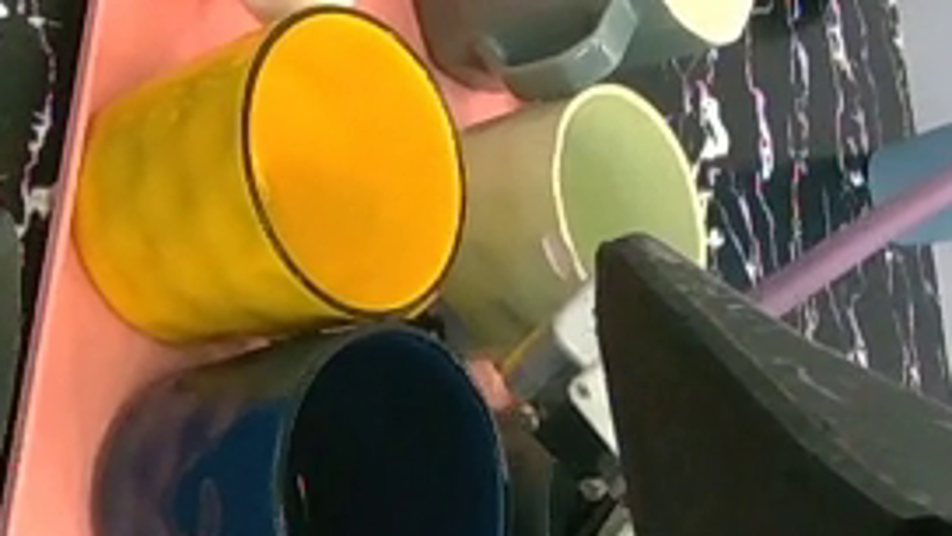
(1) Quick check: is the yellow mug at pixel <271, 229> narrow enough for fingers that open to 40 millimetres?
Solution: No.
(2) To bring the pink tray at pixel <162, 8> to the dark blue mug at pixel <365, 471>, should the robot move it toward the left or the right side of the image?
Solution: Right.
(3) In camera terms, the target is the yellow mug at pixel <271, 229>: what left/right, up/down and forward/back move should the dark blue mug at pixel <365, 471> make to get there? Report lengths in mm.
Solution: 25 millimetres left; 78 millimetres up; 60 millimetres back.
